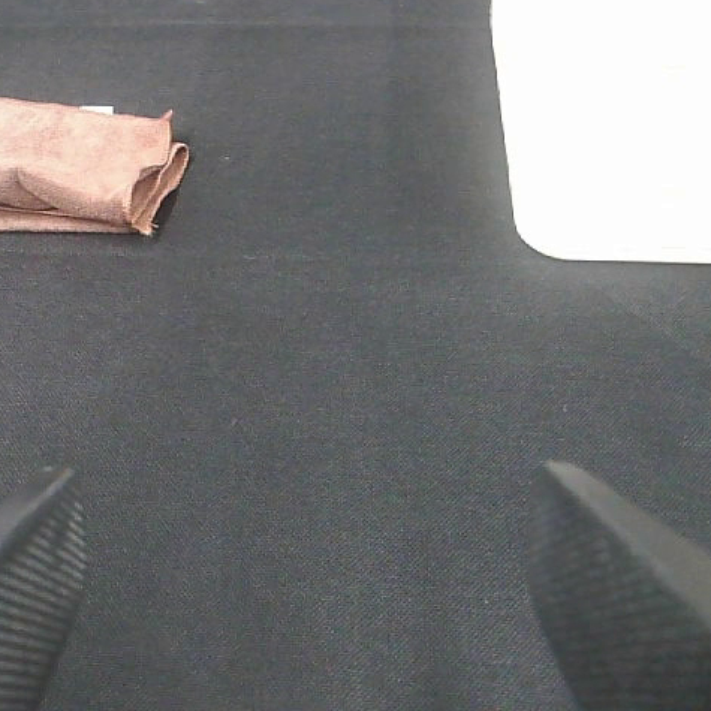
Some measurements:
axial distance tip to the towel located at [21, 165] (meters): 0.393
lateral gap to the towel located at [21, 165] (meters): 0.173 left
